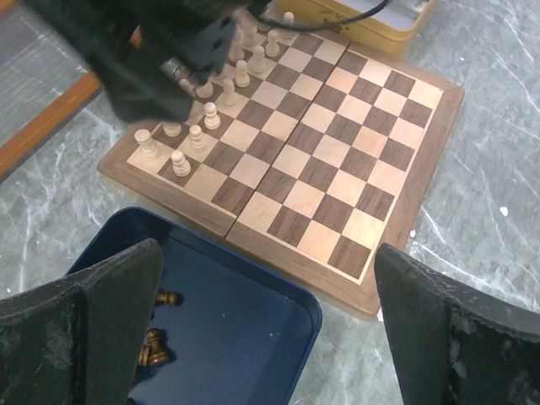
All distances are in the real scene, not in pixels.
how far away is the spot at pixel (121,134) from the spot at pixel (46,244) 13 cm
How far back from the spot at pixel (46,244) is the spot at pixel (121,134) along the optical axis? 6 cm
The spot at pixel (182,369) is how far from the camera? 30 cm
How far from the camera would you say the spot at pixel (293,229) is? 33 cm
